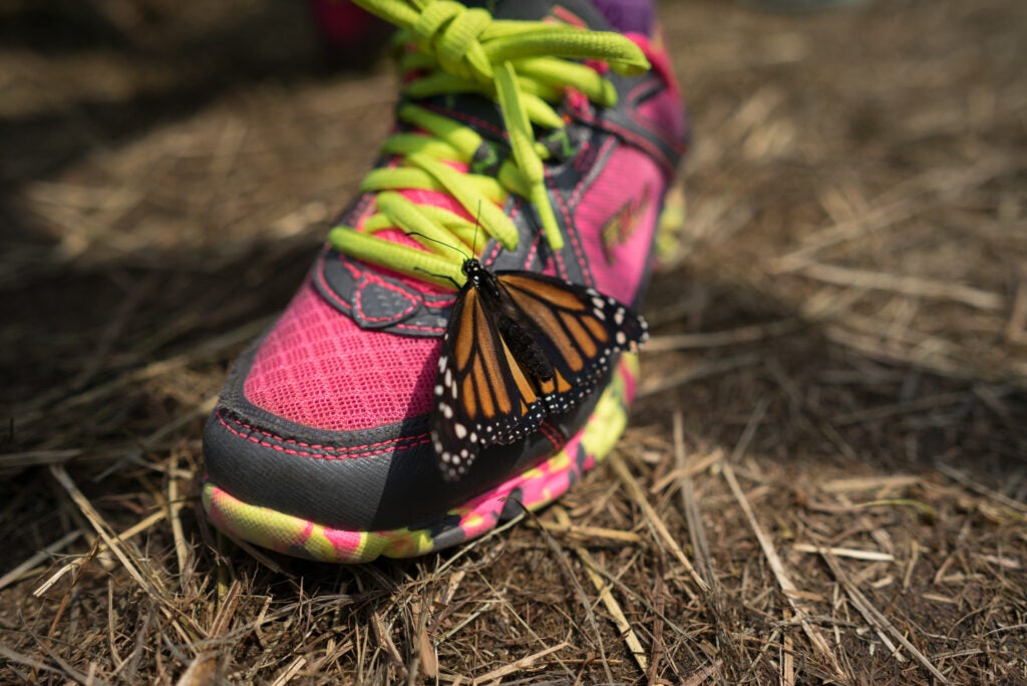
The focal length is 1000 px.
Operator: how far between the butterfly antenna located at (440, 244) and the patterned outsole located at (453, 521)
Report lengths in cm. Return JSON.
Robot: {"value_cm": 8.0}
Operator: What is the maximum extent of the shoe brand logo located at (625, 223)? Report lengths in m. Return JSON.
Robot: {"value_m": 0.028}
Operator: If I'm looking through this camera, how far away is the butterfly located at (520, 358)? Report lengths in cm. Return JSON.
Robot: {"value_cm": 27.0}
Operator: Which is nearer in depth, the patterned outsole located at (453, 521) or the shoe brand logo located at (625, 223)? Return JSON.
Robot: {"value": "patterned outsole"}
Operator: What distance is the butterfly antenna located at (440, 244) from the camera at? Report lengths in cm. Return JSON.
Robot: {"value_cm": 29.0}
